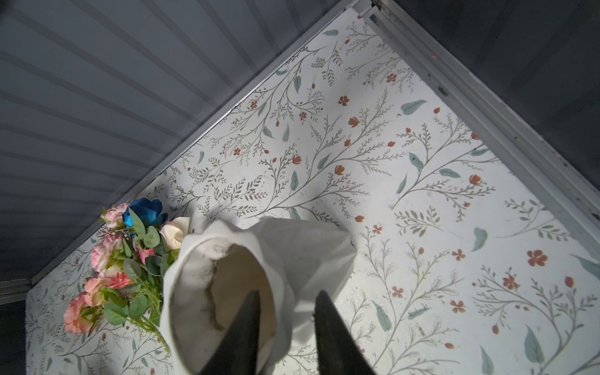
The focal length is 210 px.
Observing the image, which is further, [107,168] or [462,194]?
[107,168]

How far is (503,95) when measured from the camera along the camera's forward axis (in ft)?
0.95

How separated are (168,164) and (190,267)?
1.480 ft

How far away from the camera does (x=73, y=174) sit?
438 mm

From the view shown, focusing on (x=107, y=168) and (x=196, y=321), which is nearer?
(x=196, y=321)

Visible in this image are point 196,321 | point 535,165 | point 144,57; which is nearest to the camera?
point 196,321

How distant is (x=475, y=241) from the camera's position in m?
0.25

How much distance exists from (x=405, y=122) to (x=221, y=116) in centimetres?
34.8

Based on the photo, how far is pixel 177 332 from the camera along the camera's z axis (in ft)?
0.34

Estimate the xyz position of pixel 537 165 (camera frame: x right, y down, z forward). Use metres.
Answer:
(0.292, -0.019, 0.246)

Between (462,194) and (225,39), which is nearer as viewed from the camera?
(462,194)

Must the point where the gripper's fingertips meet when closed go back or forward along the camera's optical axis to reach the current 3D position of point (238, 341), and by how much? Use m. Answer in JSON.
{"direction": "back", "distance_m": 0.031}

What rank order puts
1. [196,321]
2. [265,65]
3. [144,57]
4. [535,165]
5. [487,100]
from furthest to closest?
[265,65] > [144,57] > [487,100] > [535,165] > [196,321]

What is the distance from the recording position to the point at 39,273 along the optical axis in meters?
0.64

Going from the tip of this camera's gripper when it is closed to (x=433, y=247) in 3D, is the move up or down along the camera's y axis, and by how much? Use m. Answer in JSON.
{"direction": "down", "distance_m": 0.026}

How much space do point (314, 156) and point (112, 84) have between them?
34.2 centimetres

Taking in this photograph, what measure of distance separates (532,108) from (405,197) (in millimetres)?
183

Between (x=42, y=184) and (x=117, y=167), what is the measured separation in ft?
0.42

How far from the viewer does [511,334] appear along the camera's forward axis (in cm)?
22.3

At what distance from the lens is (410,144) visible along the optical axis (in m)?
0.29

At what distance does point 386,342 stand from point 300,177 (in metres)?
0.24

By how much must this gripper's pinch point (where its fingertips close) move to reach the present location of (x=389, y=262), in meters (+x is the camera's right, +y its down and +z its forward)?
(0.135, 0.049, 0.184)

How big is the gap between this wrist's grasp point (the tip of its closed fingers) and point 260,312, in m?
0.02

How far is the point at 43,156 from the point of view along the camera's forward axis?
37.8 centimetres

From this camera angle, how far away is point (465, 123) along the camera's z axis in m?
0.27

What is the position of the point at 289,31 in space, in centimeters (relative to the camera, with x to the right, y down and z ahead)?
(0.1, -27.2, 40.4)

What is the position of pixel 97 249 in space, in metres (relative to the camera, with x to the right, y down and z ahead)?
(-0.344, 0.112, 0.377)
